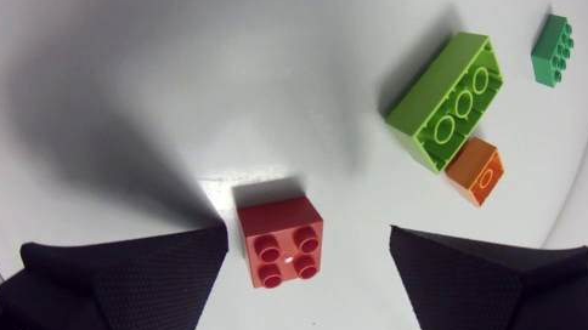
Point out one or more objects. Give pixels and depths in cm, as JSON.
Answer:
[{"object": "red brick", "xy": [281, 240], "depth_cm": 10.4}]

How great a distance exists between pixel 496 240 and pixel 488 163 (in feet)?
0.62

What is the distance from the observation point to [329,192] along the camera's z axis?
4.95 inches

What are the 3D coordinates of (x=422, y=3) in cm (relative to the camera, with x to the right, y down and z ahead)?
(5.6, -7.3, 9.8)

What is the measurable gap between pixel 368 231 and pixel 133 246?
0.12 meters

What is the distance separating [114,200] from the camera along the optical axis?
0.09 metres

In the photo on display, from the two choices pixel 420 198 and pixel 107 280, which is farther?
pixel 420 198

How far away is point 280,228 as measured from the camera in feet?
0.34

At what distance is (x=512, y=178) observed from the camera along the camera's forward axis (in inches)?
7.91

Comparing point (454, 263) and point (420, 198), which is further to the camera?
point (420, 198)

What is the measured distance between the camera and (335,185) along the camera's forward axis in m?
0.12

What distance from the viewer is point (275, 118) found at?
0.333 ft

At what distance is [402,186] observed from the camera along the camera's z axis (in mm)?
142

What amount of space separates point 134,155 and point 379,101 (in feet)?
0.33

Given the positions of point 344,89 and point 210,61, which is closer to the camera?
point 210,61

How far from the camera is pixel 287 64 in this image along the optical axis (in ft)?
0.31

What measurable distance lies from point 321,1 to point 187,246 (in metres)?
0.10

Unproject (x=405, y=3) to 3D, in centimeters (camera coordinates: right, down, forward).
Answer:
(4.6, -6.9, 9.6)
